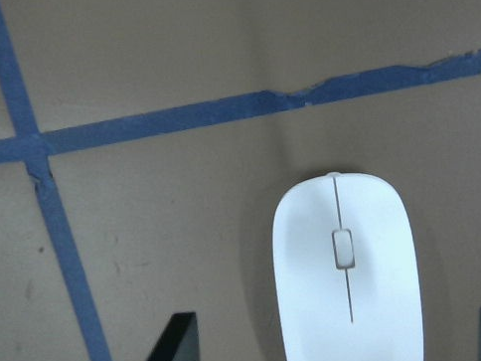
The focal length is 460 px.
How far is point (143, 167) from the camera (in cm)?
19.7
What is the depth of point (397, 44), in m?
0.19
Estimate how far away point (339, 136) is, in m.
0.19
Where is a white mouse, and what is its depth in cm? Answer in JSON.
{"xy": [344, 255], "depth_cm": 18.3}
